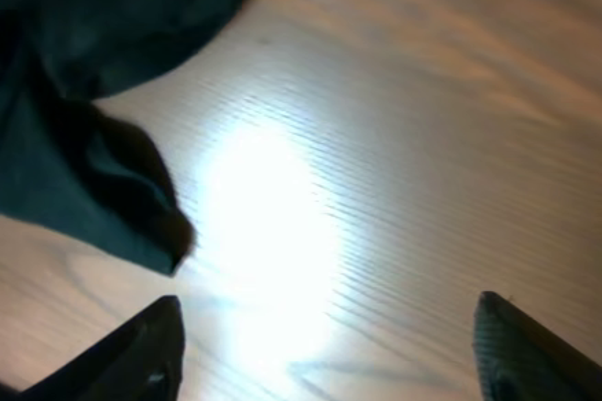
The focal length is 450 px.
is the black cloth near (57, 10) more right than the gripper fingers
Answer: No
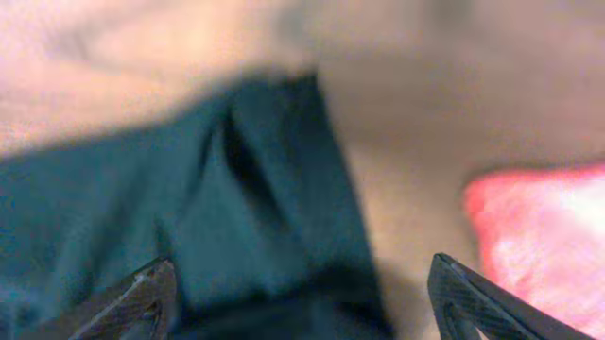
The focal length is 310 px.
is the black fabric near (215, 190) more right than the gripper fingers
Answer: No
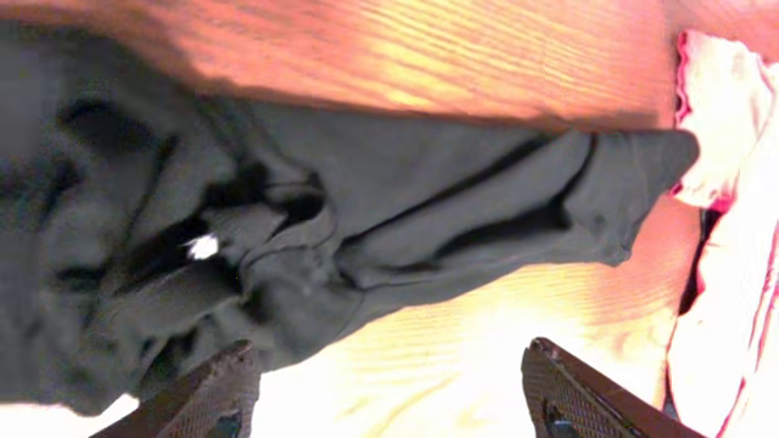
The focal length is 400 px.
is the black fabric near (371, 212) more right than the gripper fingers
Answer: No
